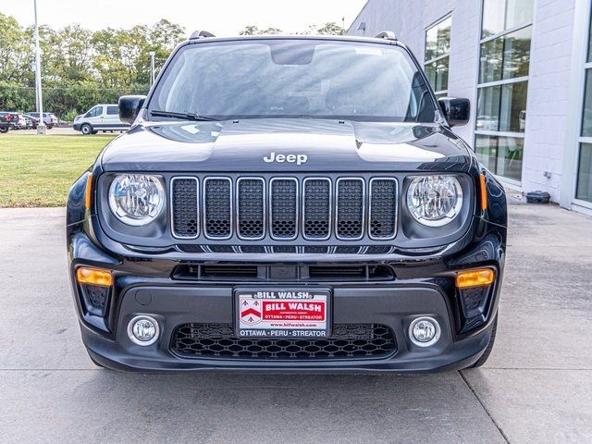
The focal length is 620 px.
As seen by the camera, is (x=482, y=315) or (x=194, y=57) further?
(x=194, y=57)

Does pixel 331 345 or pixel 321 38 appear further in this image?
pixel 321 38

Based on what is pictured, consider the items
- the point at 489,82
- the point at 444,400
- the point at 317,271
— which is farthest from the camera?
the point at 489,82

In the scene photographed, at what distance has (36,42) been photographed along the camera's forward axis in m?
35.4

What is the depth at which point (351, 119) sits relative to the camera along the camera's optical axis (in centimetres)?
338

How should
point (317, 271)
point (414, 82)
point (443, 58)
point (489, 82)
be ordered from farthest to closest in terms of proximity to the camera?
point (443, 58)
point (489, 82)
point (414, 82)
point (317, 271)

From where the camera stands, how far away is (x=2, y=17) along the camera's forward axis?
62.8 m

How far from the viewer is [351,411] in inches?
112

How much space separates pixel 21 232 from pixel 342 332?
5.59m

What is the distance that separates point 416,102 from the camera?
3.63 meters

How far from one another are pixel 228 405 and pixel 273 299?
79 cm

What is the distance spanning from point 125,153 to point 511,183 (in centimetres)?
994

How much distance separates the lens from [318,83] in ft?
12.1

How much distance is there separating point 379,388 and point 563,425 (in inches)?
33.1

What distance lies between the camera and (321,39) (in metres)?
4.08

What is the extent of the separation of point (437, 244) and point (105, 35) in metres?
72.7

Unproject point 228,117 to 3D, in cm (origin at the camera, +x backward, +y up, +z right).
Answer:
(-341, 57, -37)

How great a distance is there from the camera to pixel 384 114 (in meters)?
3.47

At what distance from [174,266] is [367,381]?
129 centimetres

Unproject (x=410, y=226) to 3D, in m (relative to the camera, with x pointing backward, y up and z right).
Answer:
(-2.50, -0.02, 0.46)

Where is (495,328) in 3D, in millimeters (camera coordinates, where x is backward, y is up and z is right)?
(-3064, -524, 978)

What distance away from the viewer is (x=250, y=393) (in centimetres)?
304

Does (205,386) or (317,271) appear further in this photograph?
(205,386)
